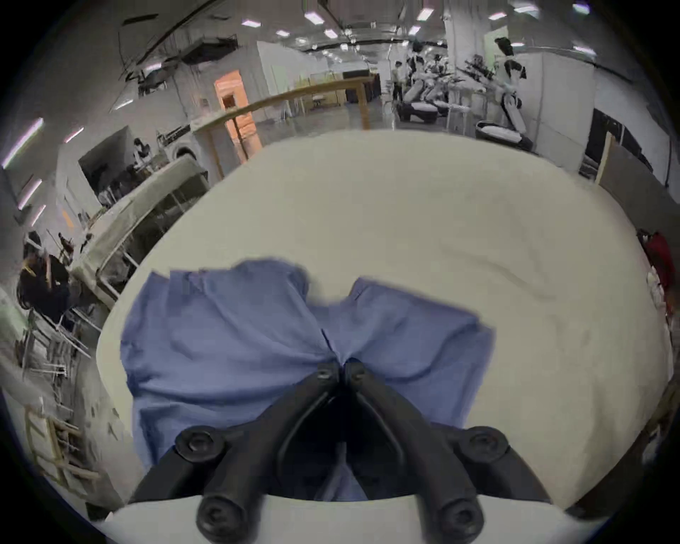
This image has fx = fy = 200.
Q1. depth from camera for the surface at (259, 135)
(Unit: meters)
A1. 4.201 meters

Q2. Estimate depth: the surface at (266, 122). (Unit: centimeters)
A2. 495.2 centimeters

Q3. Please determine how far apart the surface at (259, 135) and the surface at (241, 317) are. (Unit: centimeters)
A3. 577.4 centimeters

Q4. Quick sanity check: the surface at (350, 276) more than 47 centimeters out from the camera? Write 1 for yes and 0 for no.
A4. 0

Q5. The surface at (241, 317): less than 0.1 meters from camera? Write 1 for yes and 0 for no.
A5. 0

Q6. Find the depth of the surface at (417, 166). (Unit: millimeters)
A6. 433 millimeters

